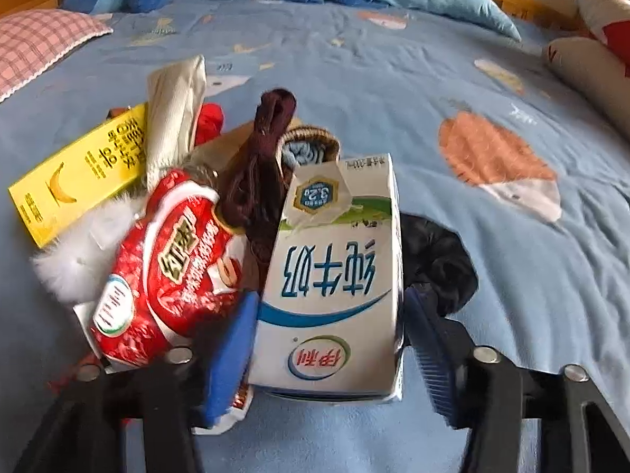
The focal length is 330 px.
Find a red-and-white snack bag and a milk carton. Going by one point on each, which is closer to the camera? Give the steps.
Red-and-white snack bag: pixel (176, 275), depth ≈ 12.2 cm
Milk carton: pixel (329, 337), depth ≈ 10.2 cm
Depths: 10.2 < 12.2
Closer: milk carton
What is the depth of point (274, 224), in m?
0.159
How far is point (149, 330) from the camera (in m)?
0.103
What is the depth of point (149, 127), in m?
0.178
